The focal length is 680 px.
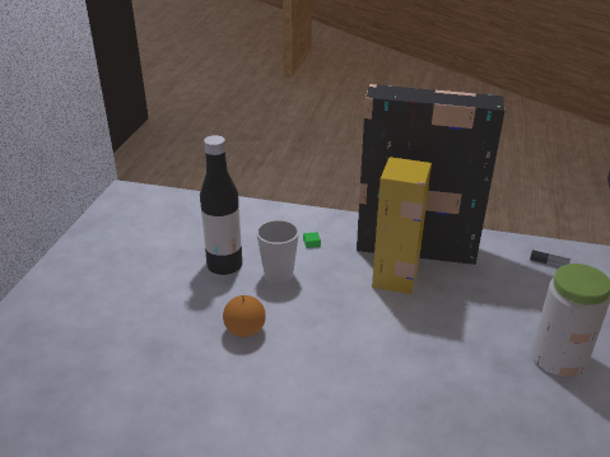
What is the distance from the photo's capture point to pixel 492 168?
1.053 metres

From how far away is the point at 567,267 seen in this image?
0.906m

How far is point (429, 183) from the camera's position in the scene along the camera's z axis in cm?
108.8

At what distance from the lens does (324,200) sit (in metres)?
2.976

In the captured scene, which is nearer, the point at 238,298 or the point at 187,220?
the point at 238,298

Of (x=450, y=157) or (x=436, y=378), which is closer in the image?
(x=436, y=378)

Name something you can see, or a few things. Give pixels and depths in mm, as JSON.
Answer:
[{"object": "jar", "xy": [571, 320], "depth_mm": 879}, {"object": "cup", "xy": [278, 253], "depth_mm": 1070}, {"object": "box", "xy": [451, 153], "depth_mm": 1052}]

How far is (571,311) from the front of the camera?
87.2 cm

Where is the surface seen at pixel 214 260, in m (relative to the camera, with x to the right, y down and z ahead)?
(-0.148, 0.052, 1.119)

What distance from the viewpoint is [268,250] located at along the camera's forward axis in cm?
106.9

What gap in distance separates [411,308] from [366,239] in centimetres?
16.6

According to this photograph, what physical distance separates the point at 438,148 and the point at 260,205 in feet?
1.311

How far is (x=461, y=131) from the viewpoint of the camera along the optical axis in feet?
3.377

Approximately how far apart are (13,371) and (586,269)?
0.798 meters

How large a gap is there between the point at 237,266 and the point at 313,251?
140mm

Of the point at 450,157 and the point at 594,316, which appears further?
the point at 450,157

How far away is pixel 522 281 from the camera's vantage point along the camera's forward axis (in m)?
1.118

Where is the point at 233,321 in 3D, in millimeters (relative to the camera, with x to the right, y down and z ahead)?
(-102, 133, 976)
